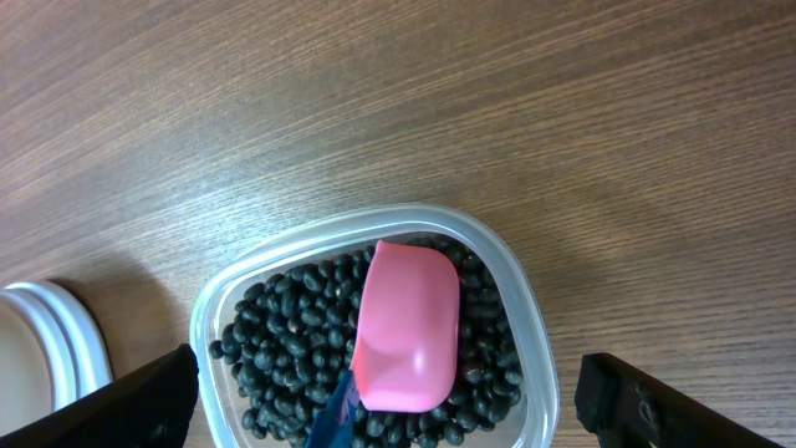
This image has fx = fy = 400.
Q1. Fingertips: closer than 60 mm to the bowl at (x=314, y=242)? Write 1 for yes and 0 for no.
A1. 0

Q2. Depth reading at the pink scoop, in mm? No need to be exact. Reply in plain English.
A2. I'd say 158 mm.

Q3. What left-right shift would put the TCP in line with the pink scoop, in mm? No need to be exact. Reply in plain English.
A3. 5 mm right, approximately.

